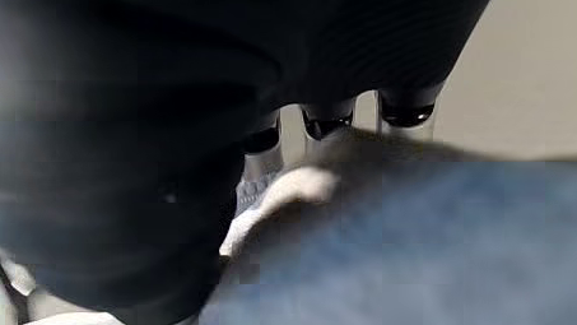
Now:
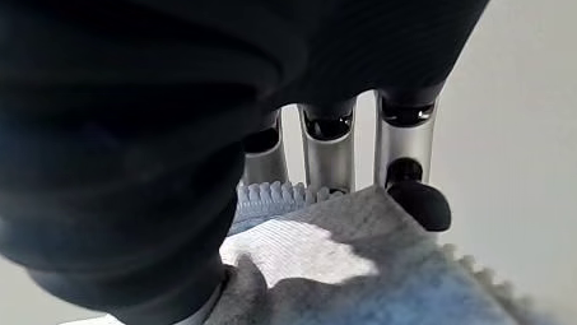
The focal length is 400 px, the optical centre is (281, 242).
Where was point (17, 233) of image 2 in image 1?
on the gripper
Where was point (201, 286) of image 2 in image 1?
on the gripper
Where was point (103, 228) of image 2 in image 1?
on the gripper
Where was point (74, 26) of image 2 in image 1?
on the gripper
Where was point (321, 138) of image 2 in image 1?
on the gripper
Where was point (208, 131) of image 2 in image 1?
on the gripper
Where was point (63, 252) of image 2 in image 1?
on the gripper
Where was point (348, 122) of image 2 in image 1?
on the gripper
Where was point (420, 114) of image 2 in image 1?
on the gripper
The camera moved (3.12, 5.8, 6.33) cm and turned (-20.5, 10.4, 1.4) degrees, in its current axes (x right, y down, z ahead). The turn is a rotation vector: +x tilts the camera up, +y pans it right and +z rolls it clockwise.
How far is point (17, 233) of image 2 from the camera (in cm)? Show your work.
Match in image 1: it moves with the camera, so can't triangulate
Depth ≈ 6.1 cm
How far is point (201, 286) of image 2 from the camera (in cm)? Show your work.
Match in image 1: it moves with the camera, so can't triangulate
Depth ≈ 9.2 cm
